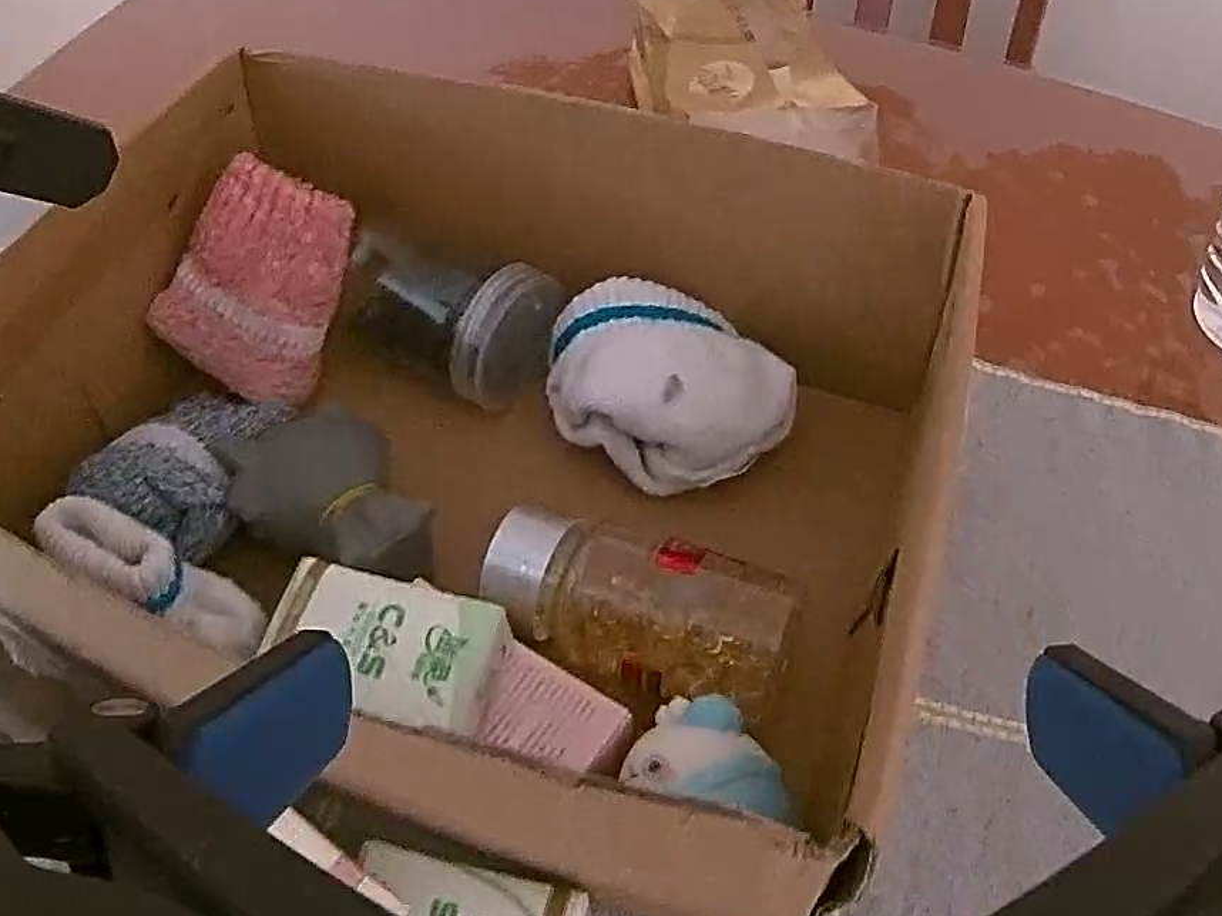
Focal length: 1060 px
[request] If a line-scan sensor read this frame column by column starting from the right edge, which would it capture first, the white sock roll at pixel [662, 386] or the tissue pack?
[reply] The white sock roll
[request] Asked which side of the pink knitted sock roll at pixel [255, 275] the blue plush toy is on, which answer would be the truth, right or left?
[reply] Right
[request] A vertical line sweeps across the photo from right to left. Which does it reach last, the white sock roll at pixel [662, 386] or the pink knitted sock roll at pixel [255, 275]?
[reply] The pink knitted sock roll
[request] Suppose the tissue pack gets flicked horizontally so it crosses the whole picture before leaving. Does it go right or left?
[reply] Right
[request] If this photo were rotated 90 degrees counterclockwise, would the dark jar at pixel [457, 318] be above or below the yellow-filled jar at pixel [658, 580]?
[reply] Below
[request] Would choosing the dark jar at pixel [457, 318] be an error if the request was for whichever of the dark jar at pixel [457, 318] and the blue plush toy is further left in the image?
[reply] No
